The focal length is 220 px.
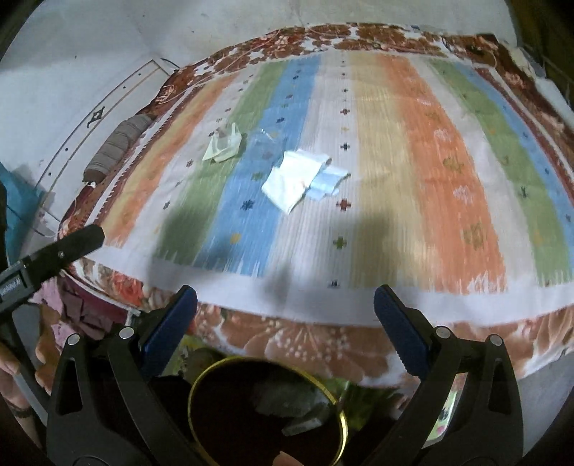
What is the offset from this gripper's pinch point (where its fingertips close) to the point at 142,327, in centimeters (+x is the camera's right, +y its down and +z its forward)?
(-6.3, 0.7, -5.6)

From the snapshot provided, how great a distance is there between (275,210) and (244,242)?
0.063 meters

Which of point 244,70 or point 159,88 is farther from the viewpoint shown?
point 159,88

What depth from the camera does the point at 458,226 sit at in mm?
222

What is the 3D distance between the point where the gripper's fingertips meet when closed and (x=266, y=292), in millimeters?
127

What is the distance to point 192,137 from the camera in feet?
1.734

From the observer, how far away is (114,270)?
1.152 feet

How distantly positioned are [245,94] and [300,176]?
0.461 meters

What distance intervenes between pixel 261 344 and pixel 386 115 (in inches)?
17.33

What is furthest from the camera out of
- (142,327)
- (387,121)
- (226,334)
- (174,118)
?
(174,118)

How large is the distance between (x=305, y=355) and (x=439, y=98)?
1.914ft

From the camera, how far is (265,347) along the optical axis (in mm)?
229

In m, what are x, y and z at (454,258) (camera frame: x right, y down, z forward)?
(0.204, 0.038, 0.206)

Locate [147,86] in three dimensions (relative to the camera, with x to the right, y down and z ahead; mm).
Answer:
(-820, -837, 930)

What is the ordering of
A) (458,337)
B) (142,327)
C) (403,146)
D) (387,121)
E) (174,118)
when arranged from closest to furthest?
(142,327)
(458,337)
(403,146)
(387,121)
(174,118)

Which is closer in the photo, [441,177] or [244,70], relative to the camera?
[441,177]

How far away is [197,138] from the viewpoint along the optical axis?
51.6 centimetres

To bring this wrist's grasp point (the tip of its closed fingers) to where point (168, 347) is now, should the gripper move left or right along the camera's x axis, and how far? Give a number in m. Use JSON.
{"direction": "left", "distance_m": 0.053}

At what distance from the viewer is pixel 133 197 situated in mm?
462

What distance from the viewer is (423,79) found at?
0.416 meters

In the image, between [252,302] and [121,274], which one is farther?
[121,274]

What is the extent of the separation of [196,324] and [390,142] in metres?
0.410

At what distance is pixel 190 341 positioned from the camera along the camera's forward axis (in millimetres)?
556

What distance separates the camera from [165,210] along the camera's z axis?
15.35 inches

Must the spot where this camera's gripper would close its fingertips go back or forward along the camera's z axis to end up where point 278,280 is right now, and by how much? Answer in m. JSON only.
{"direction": "forward", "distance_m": 0.122}

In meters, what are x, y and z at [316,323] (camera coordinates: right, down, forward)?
(0.033, 0.102, 0.214)

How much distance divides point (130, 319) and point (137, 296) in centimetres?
52.6
